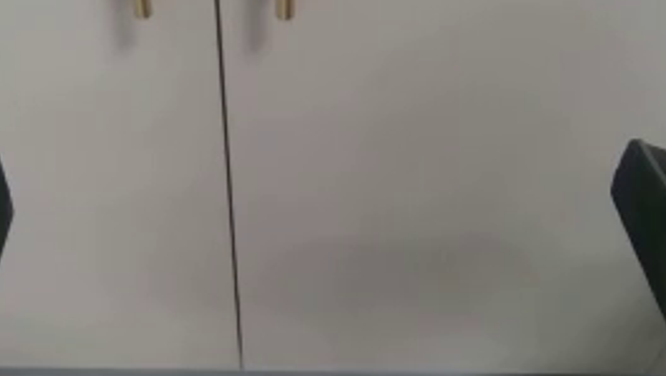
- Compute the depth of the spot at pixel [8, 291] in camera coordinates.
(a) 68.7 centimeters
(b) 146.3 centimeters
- a
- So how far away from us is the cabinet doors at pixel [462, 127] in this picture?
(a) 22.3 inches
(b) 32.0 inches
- a
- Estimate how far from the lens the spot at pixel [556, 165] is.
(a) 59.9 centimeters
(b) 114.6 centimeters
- a
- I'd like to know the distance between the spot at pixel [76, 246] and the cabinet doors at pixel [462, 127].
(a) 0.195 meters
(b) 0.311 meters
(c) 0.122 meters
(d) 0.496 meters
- b
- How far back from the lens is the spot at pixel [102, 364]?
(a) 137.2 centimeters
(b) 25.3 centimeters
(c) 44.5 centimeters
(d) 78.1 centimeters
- d
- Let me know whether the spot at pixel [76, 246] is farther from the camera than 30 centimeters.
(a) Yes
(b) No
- a
